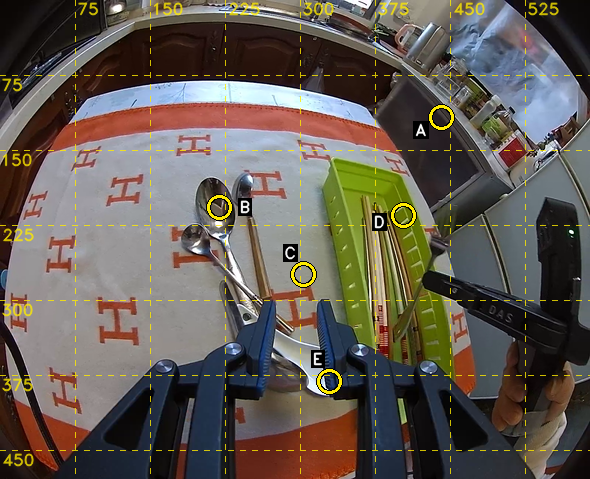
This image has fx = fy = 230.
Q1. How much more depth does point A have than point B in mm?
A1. Estimated 337 mm.

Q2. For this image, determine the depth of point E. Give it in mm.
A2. Estimated at 69 mm.

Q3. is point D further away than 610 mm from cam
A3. No.

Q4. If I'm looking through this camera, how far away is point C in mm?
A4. It's roughly 233 mm from the lens.

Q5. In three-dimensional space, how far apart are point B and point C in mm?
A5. Looks like 109 mm.

